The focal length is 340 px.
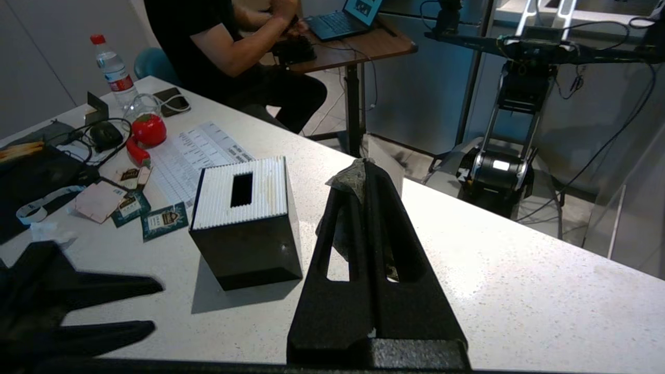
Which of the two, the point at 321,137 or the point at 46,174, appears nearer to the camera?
the point at 46,174

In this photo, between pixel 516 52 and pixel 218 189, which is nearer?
pixel 218 189

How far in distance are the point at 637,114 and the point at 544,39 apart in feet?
1.984

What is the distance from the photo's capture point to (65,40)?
1.710 metres

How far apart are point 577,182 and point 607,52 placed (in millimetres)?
782

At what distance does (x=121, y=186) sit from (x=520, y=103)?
1.328 m

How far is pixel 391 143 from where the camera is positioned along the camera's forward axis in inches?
86.21

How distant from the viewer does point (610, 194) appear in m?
1.382

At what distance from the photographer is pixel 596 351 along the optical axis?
43.2 centimetres

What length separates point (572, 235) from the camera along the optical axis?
1.513 m

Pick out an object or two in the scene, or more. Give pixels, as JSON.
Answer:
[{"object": "tea bag", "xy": [349, 179]}]

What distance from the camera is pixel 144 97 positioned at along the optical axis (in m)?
1.045

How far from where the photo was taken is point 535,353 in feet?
1.435

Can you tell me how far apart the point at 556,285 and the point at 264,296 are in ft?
1.479

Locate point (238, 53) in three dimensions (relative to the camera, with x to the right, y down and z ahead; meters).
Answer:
(-0.329, -0.470, 1.136)

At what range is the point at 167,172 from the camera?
0.772 meters

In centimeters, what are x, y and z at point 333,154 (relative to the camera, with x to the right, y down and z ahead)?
(-0.1, -8.3, 77.7)

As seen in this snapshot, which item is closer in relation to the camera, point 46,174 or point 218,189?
point 218,189
